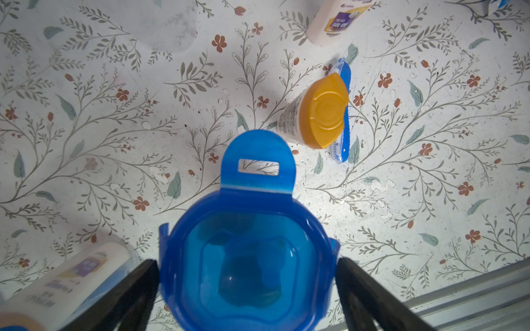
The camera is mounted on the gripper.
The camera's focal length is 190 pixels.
Prompt: Is the white bottle located at (339, 13) right of the gripper or left of it?
Response: Looks like right.

Prompt: For alignment with the lid located at (324, 102), how should the TCP move sideways and vertically in the tool frame?
Response: Slide 4.4 centimetres to the right and 6.8 centimetres up.

Prompt: The white bottle located at (339, 13): how far above or below the gripper axis, as the wrist camera sees it?
Response: Nudge it 12.5 centimetres up.

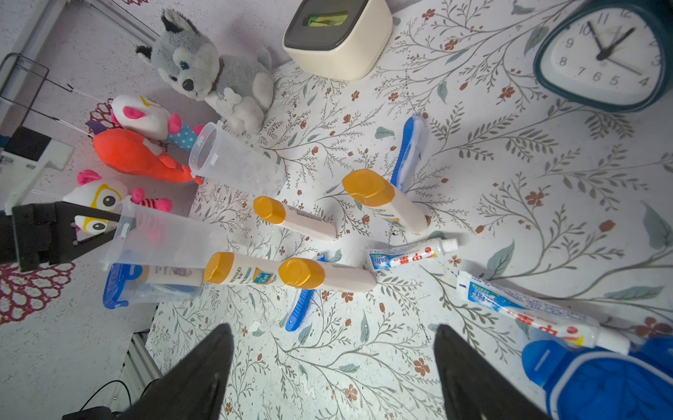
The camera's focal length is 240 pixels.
Prompt: Is the lid located at (368, 187) right of the gripper or left of it?
Response: Looks like right.

Prompt: The lid located at (368, 187): how far above or below the gripper axis, as the wrist camera sees it?
Response: Nudge it 1.8 centimetres up.

